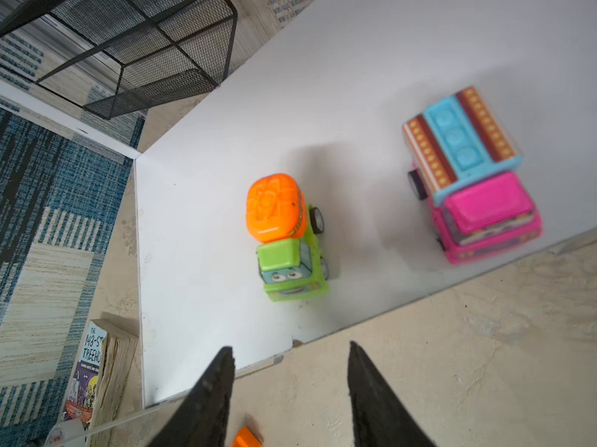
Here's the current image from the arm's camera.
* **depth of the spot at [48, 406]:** 0.52 meters
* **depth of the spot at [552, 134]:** 0.10 meters
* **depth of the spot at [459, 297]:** 0.24 meters
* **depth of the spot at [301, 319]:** 0.13 meters
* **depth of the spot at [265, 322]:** 0.13 meters
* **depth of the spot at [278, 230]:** 0.10 meters
